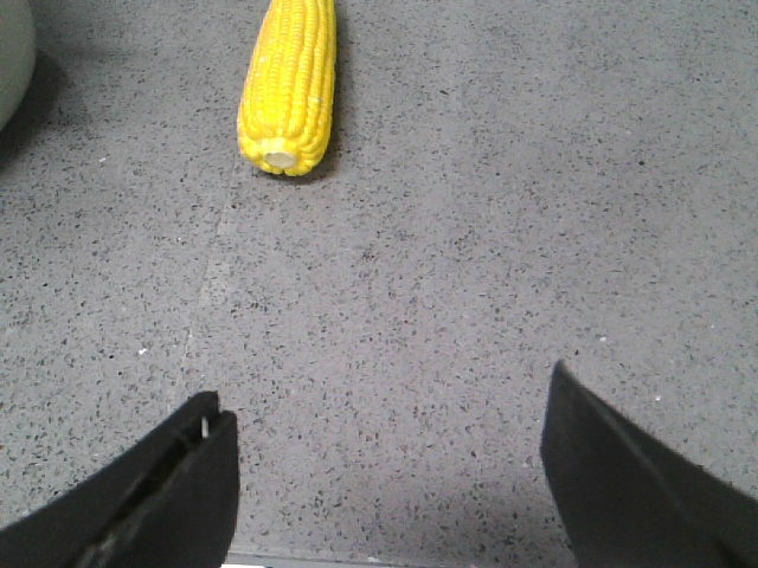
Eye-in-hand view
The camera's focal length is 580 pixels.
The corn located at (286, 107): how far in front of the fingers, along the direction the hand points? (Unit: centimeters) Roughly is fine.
about 22 centimeters

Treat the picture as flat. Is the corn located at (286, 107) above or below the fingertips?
above

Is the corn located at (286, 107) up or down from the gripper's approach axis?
up

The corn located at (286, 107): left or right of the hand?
left

